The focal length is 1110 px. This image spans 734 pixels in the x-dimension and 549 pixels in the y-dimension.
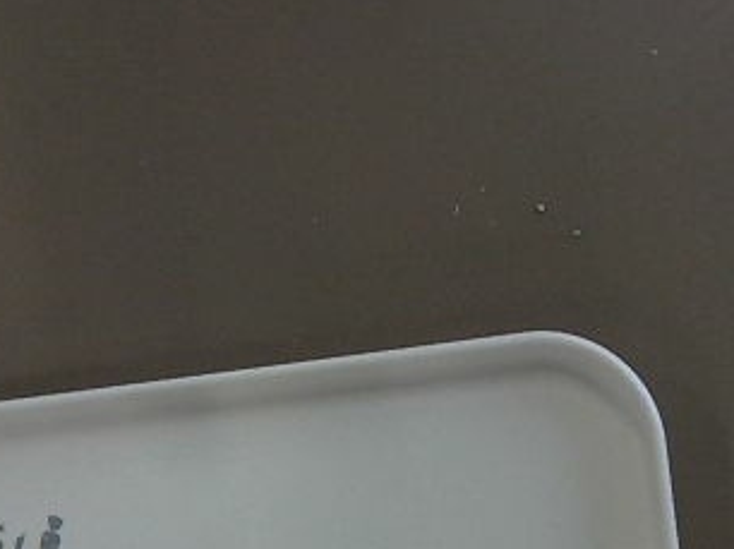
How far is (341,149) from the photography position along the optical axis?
344 millimetres

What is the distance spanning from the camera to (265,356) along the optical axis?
34.3 cm

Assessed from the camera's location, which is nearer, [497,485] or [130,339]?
[497,485]

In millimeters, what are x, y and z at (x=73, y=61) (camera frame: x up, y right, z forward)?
(68, -93, 374)

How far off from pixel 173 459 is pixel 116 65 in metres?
0.13

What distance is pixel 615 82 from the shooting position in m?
0.32

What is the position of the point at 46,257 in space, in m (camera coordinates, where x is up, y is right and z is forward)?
(0.005, -0.102, 0.369)

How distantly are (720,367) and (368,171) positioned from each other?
120mm

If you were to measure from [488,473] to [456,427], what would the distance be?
1.6cm

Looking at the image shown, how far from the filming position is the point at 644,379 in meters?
0.31

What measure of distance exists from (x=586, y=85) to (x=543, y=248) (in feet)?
0.16

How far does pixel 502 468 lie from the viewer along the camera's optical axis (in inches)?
12.45

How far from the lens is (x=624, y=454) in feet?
1.00

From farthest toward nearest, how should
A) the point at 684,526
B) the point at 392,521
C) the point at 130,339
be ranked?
1. the point at 130,339
2. the point at 392,521
3. the point at 684,526

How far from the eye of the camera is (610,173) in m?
0.32

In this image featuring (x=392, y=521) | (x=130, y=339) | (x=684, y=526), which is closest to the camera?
(x=684, y=526)

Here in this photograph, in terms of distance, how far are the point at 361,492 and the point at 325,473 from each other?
0.041 feet

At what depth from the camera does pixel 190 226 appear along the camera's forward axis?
355 millimetres

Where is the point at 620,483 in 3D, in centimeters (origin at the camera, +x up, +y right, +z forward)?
(-5.9, 7.1, 30.5)

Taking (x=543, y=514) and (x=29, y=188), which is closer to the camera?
(x=543, y=514)

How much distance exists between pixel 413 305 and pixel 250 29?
0.10 m

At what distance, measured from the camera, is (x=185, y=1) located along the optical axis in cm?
36.4

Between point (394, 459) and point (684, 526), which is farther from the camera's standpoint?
point (394, 459)
